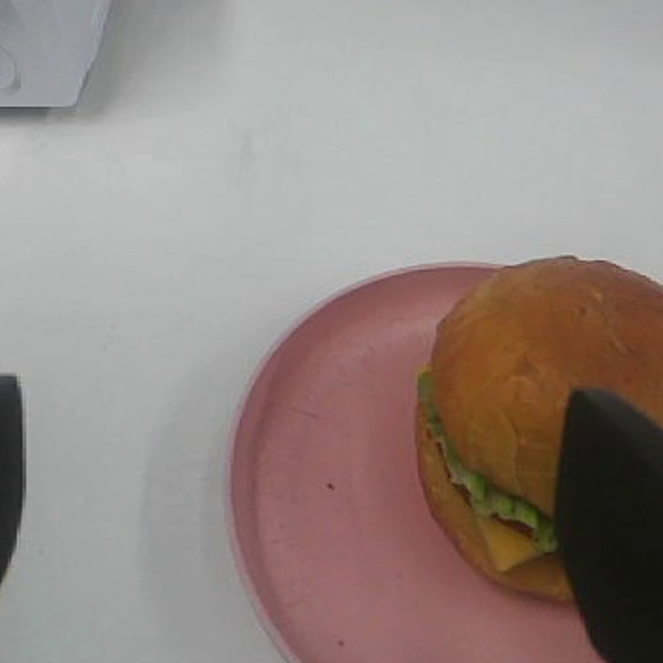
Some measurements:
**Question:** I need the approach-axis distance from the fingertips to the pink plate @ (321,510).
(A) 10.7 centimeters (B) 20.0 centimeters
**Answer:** B

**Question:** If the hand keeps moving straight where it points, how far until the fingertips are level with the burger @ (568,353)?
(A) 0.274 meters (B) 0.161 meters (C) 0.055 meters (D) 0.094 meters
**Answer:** B

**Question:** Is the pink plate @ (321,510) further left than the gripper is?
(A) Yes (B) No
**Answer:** B

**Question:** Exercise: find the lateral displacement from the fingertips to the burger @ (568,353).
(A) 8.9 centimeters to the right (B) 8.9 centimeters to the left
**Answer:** A

